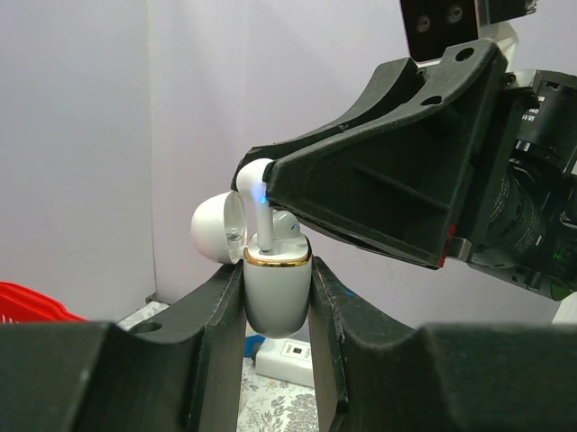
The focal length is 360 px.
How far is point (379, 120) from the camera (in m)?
0.14
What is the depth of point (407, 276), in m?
0.71
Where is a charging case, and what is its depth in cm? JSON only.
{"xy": [277, 278], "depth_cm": 11.0}
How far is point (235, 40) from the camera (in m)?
0.72
